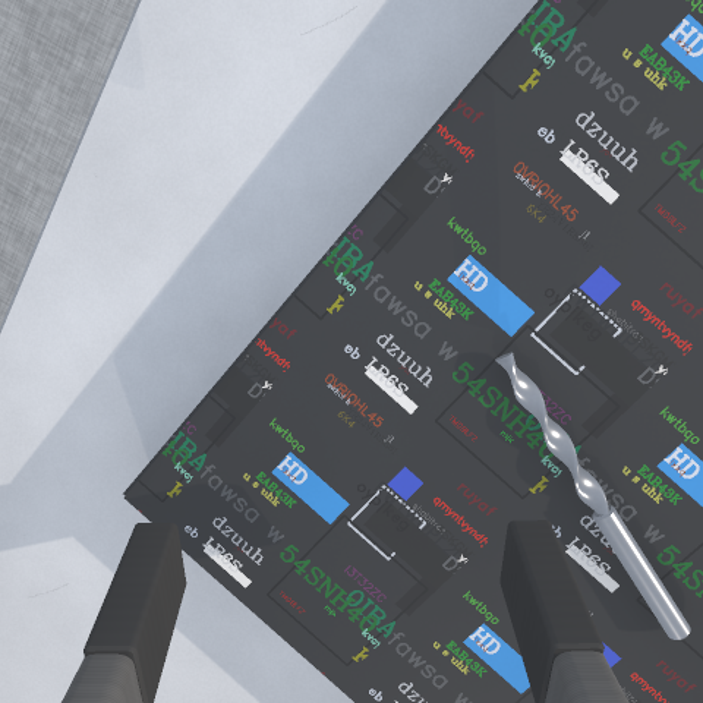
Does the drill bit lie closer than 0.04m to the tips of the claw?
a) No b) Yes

a

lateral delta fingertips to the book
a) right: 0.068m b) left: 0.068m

a

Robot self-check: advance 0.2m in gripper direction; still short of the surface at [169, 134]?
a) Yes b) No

b

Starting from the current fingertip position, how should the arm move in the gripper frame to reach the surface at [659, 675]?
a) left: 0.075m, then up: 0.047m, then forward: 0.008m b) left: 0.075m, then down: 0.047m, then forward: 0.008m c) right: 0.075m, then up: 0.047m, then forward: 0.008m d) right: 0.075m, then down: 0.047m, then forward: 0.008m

d

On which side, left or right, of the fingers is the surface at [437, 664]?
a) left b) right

b

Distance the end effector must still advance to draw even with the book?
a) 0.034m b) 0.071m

a

